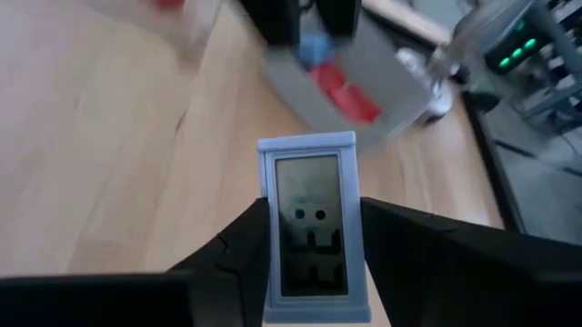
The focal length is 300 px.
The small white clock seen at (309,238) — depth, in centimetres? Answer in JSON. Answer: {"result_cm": 9.9}
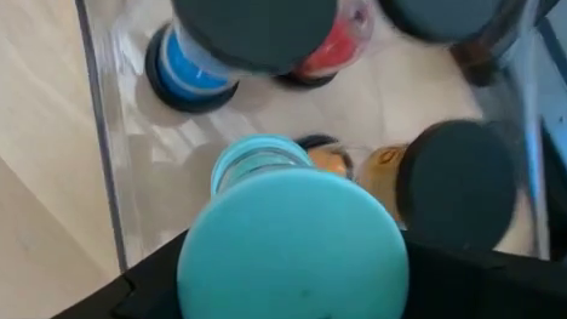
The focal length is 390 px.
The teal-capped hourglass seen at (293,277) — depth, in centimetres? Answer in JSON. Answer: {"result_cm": 7.5}
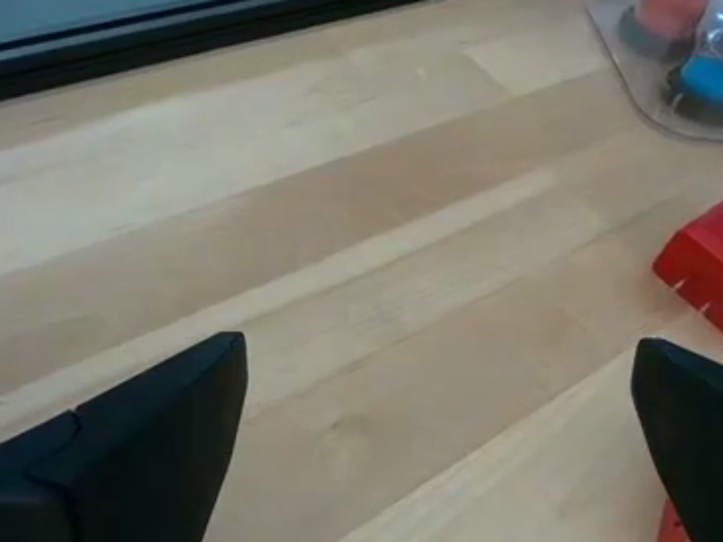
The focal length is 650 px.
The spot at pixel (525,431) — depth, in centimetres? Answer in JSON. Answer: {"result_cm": 22.2}
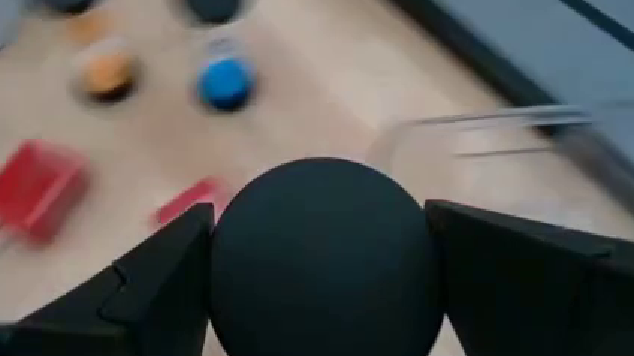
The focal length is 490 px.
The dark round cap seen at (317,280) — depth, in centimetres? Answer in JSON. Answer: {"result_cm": 9.1}
